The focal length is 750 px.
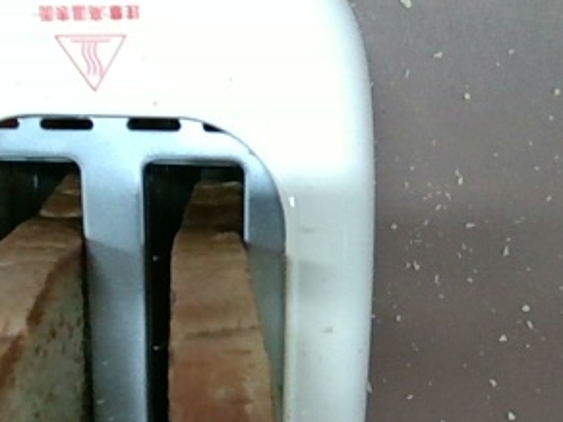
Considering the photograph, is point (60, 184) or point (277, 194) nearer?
point (277, 194)

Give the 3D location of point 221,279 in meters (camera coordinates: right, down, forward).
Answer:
(-0.014, 0.016, 0.168)

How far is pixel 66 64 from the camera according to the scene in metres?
0.18

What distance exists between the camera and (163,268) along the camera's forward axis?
0.20 m

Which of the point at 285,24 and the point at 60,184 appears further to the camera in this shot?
the point at 60,184

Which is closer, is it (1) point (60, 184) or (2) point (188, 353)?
(2) point (188, 353)

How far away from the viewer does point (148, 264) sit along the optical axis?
7.69 inches

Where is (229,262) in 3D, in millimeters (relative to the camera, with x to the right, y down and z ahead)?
(-12, 12, 176)

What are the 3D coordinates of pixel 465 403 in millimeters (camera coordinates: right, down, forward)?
(89, 93, 356)

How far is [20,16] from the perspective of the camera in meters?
0.18

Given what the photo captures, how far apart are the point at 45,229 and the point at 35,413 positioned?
0.174ft

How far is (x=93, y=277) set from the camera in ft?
0.64

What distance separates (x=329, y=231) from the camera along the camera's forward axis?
18.5 cm

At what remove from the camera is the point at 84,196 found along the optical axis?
19.1 centimetres

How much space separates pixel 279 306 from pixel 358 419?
0.04m

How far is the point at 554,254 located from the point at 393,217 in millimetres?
75

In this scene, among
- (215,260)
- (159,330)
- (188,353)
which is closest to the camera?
(188,353)

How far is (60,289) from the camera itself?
6.88 inches

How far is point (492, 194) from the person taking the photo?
1.118 feet

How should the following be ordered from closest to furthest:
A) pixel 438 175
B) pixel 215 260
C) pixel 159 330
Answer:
1. pixel 215 260
2. pixel 159 330
3. pixel 438 175

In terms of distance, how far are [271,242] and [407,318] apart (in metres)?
0.18

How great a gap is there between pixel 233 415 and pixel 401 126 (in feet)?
0.76
